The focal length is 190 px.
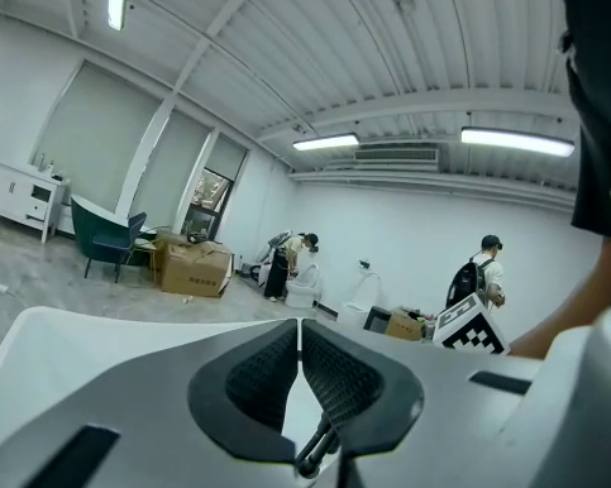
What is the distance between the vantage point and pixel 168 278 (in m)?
1.98

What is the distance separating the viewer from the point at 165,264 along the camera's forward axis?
200.6 cm

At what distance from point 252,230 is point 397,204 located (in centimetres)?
298.3

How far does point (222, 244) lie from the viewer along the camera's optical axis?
267.9cm

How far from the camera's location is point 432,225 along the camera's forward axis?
2768 mm

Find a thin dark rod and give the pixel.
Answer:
(321, 446)

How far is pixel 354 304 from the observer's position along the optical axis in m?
2.85

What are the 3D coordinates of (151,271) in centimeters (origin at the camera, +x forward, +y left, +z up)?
(226.9, 219.9, -43.4)

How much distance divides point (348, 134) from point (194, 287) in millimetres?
2861

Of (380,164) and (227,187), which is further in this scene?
(227,187)

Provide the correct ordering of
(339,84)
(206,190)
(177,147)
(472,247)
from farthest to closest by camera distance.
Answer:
(206,190)
(177,147)
(472,247)
(339,84)

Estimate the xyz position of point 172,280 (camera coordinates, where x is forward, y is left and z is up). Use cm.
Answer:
(200.7, 159.4, -46.5)

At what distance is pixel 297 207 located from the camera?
15.107 feet

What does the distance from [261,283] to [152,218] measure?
7.707 feet

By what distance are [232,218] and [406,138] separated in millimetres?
3340

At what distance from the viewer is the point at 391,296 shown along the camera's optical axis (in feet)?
9.70

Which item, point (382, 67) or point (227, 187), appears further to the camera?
point (227, 187)

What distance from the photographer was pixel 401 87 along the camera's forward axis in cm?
154.0
